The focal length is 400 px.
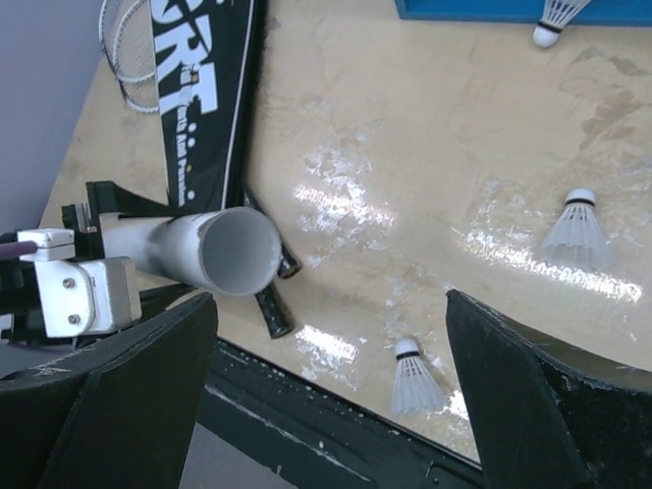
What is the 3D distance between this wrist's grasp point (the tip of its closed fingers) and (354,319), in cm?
33.9

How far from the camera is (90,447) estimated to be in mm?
72

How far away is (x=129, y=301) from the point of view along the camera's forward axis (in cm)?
23.5

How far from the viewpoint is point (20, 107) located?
66.4 centimetres

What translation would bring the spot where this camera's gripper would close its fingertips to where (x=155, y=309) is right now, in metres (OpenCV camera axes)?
(-0.142, 0.029, 0.170)

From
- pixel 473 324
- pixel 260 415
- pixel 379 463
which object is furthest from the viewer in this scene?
pixel 260 415

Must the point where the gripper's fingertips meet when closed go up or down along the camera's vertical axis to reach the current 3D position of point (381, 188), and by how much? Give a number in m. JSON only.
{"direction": "up", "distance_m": 0.094}

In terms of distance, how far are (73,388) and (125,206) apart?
25.3 cm

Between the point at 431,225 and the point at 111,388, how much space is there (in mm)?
420

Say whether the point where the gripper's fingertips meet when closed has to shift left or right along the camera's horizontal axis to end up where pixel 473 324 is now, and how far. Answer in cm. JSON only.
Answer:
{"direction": "right", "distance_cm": 4.3}

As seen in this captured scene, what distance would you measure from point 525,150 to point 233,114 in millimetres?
376

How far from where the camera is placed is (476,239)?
0.444m

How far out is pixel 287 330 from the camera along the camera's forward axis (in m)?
0.498

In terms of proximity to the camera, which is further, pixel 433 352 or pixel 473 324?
pixel 433 352

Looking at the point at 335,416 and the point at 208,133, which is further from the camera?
the point at 208,133

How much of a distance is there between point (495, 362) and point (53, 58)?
0.863 m

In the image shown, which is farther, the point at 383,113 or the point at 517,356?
the point at 383,113

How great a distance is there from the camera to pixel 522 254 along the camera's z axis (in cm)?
42.4

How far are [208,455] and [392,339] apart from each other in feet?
0.947

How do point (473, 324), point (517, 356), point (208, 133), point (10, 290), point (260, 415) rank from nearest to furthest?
point (517, 356) < point (473, 324) < point (10, 290) < point (260, 415) < point (208, 133)

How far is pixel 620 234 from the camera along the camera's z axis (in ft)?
1.293

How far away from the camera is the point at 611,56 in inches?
16.56

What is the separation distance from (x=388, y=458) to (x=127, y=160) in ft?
1.965

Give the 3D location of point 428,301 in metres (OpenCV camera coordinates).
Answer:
(0.106, 0.057, 0.453)

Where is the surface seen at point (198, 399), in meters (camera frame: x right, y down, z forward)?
(-0.043, 0.047, 0.127)

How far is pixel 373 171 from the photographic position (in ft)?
1.642

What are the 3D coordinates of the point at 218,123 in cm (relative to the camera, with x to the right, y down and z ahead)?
(-16.1, -17.7, 55.7)
